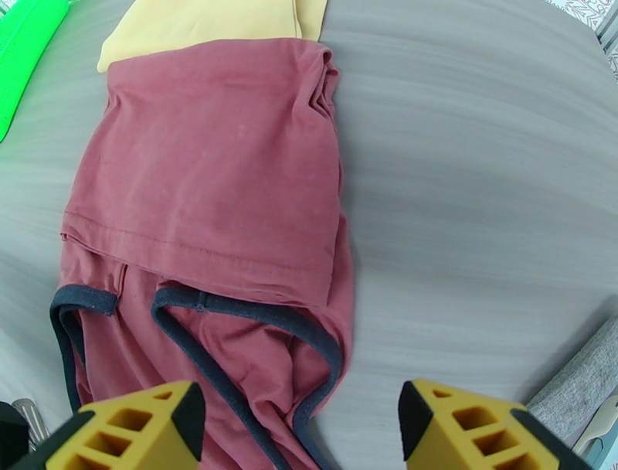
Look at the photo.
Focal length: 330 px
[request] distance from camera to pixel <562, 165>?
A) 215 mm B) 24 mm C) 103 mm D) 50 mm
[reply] A
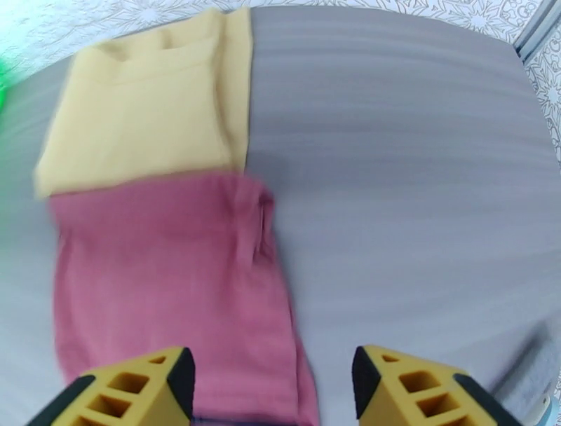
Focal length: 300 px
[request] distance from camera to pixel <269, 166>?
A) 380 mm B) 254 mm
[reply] B
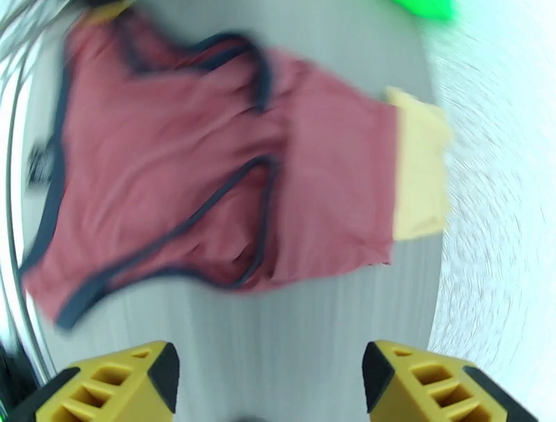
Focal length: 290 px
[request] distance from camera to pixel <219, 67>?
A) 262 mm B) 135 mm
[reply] A
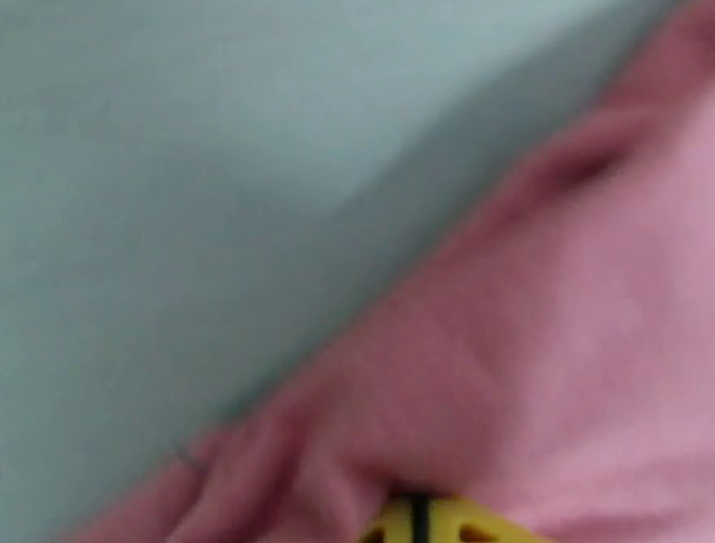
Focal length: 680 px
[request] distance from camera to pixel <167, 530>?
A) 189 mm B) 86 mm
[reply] B
